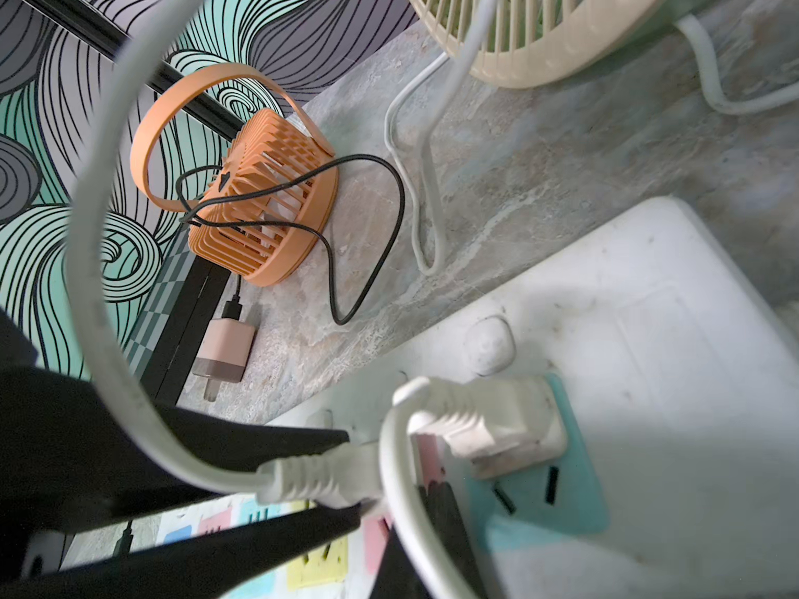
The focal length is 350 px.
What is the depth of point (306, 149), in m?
0.29
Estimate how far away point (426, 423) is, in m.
0.08
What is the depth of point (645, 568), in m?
0.07
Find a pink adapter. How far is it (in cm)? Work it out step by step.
Location: (226, 349)
Endpoints: (205, 332), (251, 349)
Size in the image = sqrt((251 - 205)**2 + (349 - 332)**2) = 49 px
Real size ~ 4.1 cm
Depth = focal length * real size / size in the image = 350 * 4.1 / 49 = 29.3 cm
